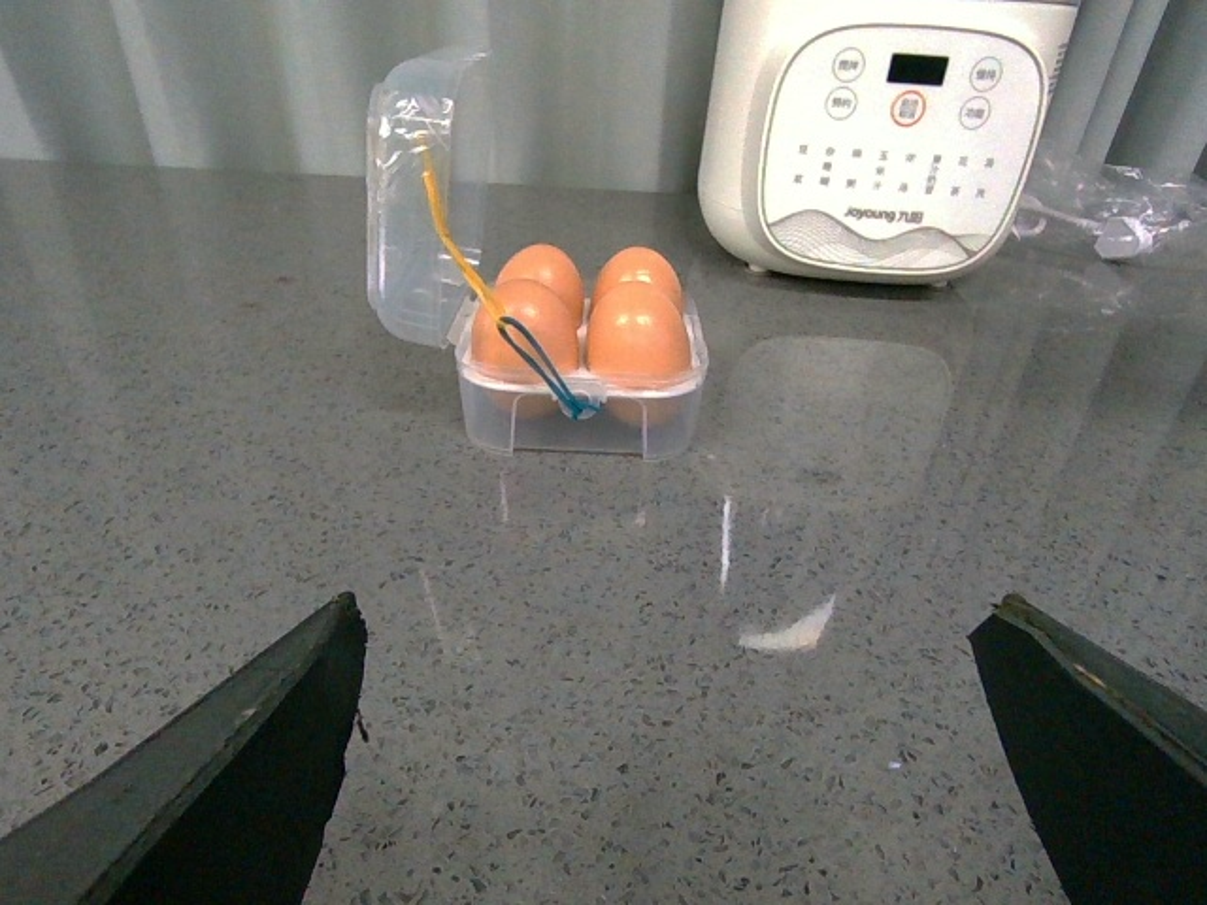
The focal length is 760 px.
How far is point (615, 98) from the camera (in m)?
0.671
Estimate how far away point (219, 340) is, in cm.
38.0
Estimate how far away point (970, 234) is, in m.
0.443
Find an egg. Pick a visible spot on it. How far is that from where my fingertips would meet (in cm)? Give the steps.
Where the fingertips would meet: pixel (668, 622), depth ≈ 10.2 cm
Egg: pixel (547, 264), depth ≈ 31.8 cm
Ahead = object depth − fingertip depth = 31.8 − 10.2 = 21.6 cm
Right of the fingertips ≈ -3.2 cm
Down from the fingertips ≈ -10.5 cm
Total distance = √(ahead² + right² + down²) = √(21.6² + (-3.2)² + (-10.5)²) = 24.2 cm
